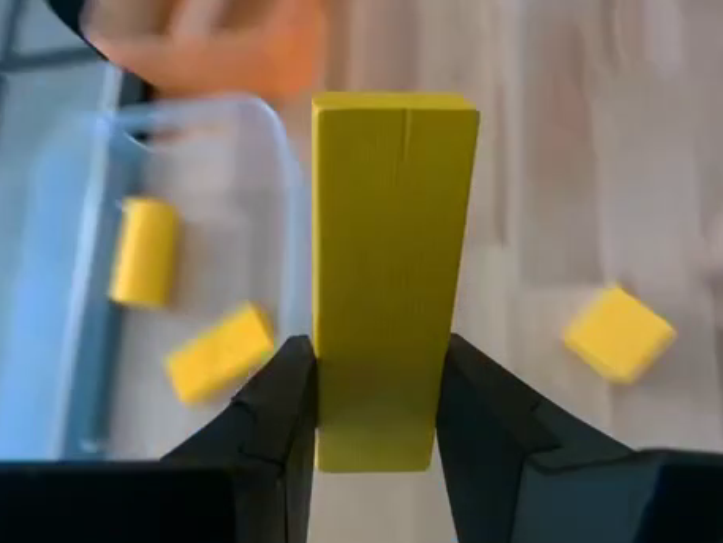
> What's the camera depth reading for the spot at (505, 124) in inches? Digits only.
11.3
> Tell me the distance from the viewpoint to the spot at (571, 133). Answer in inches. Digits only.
10.9
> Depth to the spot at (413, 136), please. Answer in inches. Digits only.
3.0
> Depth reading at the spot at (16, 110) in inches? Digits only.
63.7
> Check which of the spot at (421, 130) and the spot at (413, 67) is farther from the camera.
spot at (413, 67)
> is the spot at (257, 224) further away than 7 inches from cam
Yep
